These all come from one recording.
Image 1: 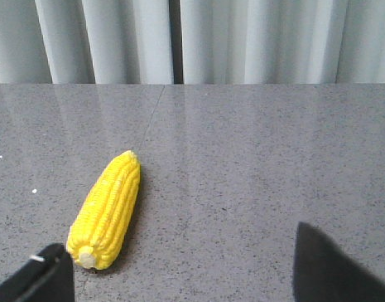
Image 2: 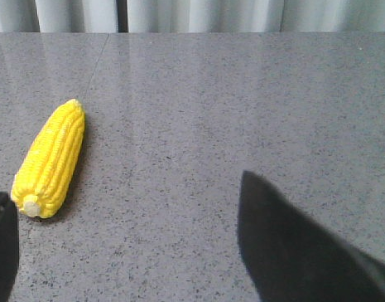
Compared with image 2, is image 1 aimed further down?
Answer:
no
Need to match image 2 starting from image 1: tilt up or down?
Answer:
down
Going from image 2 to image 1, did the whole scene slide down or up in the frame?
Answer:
down
